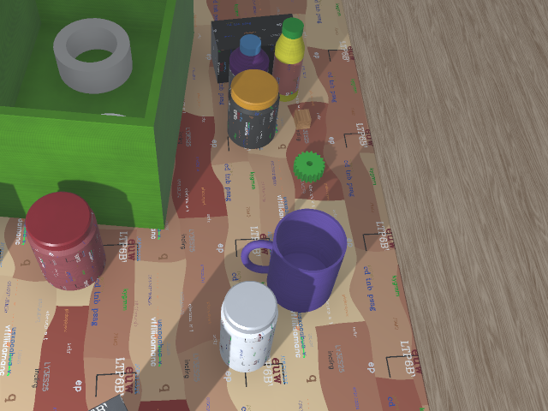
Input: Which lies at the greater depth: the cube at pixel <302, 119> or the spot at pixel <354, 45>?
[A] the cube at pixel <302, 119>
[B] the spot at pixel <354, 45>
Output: B
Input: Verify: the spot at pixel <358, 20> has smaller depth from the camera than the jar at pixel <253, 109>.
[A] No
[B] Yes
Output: A
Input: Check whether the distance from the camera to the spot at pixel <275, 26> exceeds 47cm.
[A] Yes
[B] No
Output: A
